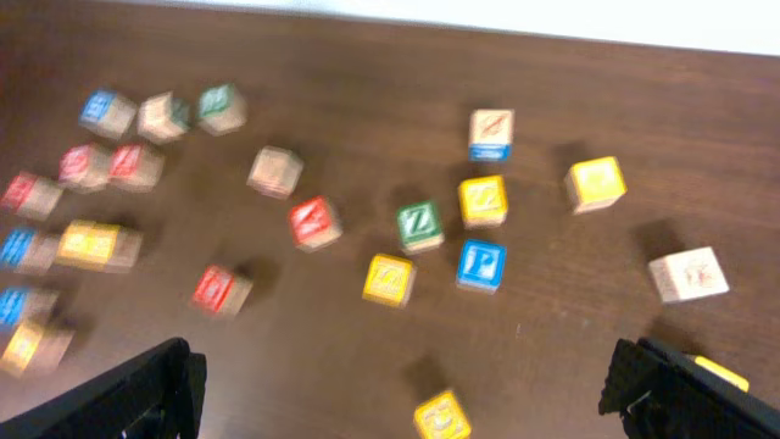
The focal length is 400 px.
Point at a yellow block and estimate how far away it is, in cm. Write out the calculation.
Pixel: (391, 268)
Opposite edges: (368, 275), (408, 285)
Apparent size = √((408 - 368)² + (285 - 275)²) = 41 px
Physical size ≈ 3.3 cm
Depth = focal length · physical size / apparent size = 400 · 3.3 / 41 = 32.2 cm
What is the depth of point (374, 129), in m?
0.391
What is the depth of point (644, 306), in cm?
30.1
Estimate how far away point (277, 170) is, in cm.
36.2
